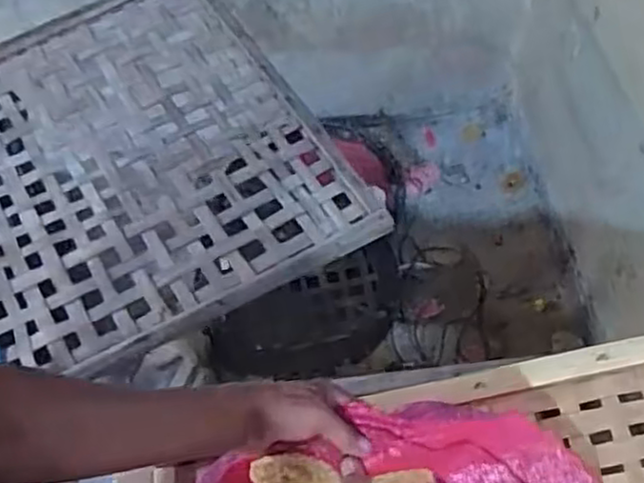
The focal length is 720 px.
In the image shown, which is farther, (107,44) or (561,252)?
(561,252)

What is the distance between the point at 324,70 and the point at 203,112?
0.70 meters

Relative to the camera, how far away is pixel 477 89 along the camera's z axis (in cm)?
173.9

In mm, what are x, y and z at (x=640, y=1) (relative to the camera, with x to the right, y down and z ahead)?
(510, -384, 1138)

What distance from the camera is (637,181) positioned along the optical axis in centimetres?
117.5

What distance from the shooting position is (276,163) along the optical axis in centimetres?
99.1

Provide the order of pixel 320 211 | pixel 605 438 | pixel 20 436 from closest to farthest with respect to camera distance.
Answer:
pixel 20 436 < pixel 605 438 < pixel 320 211

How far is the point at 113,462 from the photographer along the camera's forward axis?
51.0 cm

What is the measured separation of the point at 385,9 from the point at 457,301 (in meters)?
0.65

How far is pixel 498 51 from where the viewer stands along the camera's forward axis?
1.66 metres

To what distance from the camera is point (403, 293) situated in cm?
150.6

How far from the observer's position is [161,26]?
3.670 ft

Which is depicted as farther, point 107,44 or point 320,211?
point 107,44

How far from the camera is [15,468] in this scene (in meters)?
0.47

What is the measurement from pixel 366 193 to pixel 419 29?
0.77m

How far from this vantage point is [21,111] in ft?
3.48

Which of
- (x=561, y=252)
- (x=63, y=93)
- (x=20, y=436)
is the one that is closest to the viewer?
(x=20, y=436)

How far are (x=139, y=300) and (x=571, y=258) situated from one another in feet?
3.25

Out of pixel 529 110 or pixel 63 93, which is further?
pixel 529 110

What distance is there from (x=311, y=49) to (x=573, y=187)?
664 mm

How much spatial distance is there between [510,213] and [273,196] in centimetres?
83.4

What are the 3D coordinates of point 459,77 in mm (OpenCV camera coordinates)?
(330, -389, 1717)

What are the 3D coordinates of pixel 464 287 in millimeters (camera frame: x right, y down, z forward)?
(309, 99, 1532)
